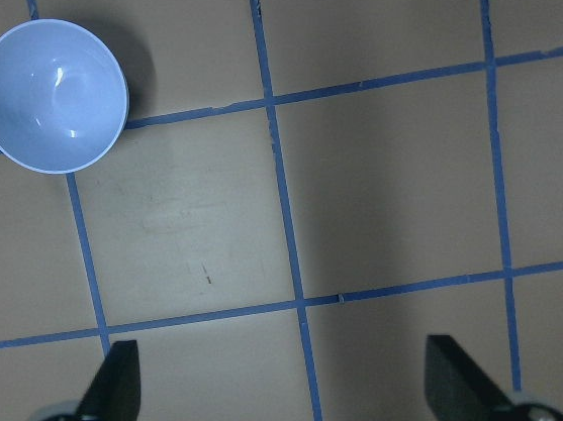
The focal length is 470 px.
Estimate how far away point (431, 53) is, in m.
0.51
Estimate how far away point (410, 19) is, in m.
0.50
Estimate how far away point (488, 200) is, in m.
0.53
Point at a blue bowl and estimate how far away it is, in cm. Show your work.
Pixel: (52, 87)
Edges: (0, 148), (103, 44)
Apparent size = sqrt((103 - 0)^2 + (148 - 44)^2) = 146 px
Physical size ≈ 14.7 cm
Distance = focal length * physical size / apparent size = 470 * 14.7 / 146 = 47.3 cm
